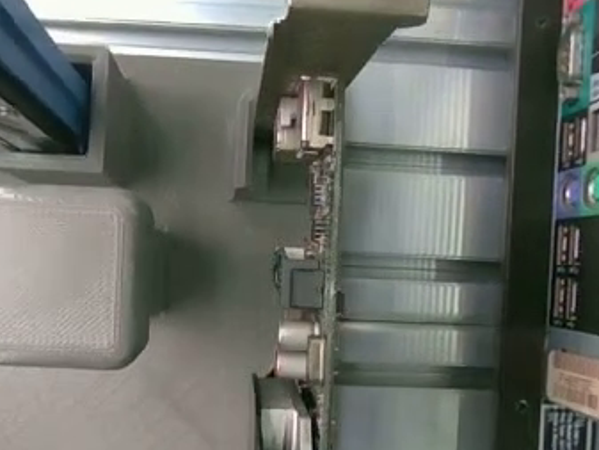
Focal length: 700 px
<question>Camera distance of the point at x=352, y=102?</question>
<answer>26 centimeters</answer>
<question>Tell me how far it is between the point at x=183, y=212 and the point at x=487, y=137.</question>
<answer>12 centimeters</answer>
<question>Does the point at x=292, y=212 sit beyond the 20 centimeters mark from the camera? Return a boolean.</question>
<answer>true</answer>
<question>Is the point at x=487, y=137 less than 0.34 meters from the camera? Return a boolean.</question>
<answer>true</answer>
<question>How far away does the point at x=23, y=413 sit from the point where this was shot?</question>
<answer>24 centimeters</answer>
